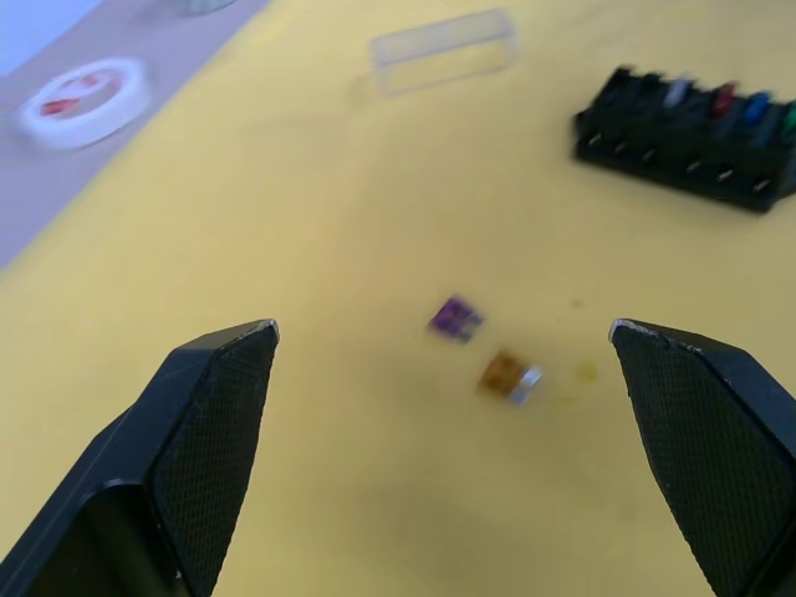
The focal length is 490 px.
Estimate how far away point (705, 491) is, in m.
0.071
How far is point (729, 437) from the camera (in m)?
0.066
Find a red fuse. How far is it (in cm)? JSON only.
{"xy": [725, 93], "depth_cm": 20.8}
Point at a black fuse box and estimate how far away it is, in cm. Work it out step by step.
Position in the image: (728, 158)
Edges: (677, 188), (699, 88)
Size in pixels = √((699 − 677)² + (188 − 88)²) = 102 px
True size ≈ 4.4 cm
Distance = focal length × true size ÷ size in pixels = 490 × 4.4 ÷ 102 = 21.1 cm
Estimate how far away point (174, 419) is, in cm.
6.1
